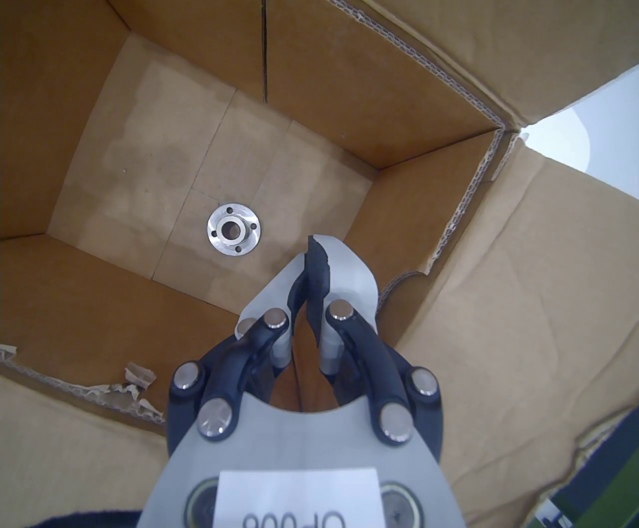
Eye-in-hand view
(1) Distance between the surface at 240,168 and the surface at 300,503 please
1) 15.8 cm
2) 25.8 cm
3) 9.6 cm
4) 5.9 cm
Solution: 2
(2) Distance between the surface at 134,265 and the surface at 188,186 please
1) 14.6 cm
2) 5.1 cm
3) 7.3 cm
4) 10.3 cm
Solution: 4
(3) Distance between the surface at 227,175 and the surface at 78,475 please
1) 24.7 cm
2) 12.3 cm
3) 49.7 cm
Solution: 1
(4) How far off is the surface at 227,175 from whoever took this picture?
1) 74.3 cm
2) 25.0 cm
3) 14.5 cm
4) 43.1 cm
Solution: 2
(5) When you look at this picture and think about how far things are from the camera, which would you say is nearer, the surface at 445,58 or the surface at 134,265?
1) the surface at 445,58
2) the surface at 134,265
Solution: 1
